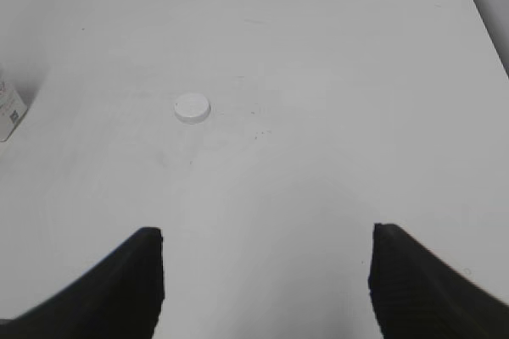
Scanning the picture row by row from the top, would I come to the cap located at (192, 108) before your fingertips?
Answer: Yes.
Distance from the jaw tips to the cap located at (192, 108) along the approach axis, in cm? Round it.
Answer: Around 36cm to go.
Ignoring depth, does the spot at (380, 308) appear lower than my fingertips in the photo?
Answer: Yes.
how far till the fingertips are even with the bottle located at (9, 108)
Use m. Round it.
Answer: 0.33m more.
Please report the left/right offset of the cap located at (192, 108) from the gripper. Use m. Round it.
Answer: Roughly 0.08m to the left for the cap located at (192, 108).
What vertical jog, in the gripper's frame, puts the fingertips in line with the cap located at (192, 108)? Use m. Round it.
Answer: The gripper's vertical error to the cap located at (192, 108), expressed in its own frame, is 0.06m down.
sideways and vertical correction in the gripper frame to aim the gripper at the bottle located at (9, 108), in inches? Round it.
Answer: The sideways and vertical offset from the gripper's axis to the bottle located at (9, 108) is 10in to the left and 2in down.
